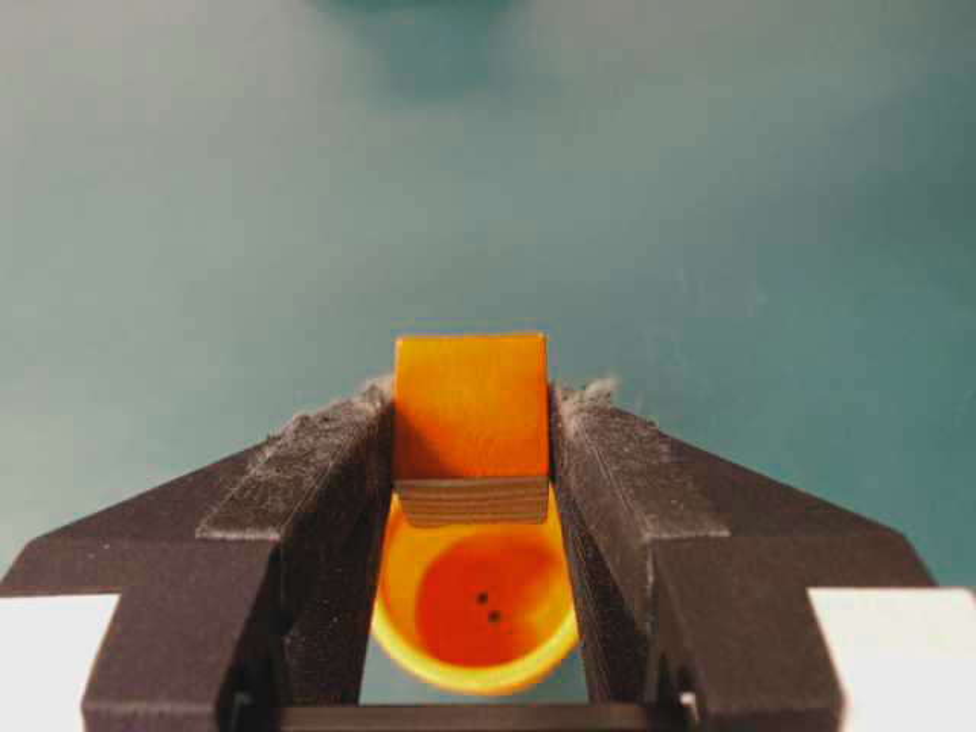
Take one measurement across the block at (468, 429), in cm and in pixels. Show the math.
Real size ~ 2.4 cm
Edges: (396, 431), (547, 427)
Apparent size = sqrt((547 - 396)**2 + (431 - 427)**2) = 151 px
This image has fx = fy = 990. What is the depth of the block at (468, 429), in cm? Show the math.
Distance from the camera = focal length * real size / apparent size = 990 * 2.4 / 151 = 15.7 cm
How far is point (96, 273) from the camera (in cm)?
36.3
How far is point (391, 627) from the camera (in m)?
0.245
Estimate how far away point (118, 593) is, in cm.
8.6
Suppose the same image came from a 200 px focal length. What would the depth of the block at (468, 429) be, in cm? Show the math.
Distance from the camera = focal length * real size / apparent size = 200 * 2.4 / 151 = 3.2 cm
